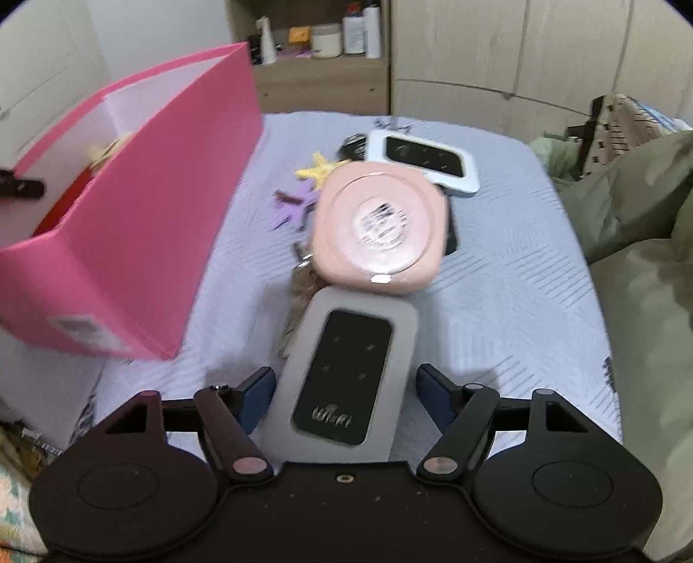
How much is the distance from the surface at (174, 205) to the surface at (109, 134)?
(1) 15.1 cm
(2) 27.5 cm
2

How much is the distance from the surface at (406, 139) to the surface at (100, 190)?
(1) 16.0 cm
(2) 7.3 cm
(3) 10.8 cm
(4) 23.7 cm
4

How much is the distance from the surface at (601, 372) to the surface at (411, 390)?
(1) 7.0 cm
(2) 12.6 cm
2

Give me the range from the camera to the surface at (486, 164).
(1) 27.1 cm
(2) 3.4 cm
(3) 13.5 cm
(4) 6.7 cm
1

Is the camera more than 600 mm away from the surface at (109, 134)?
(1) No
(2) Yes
1

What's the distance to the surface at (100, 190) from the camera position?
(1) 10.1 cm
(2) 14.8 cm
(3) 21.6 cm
1

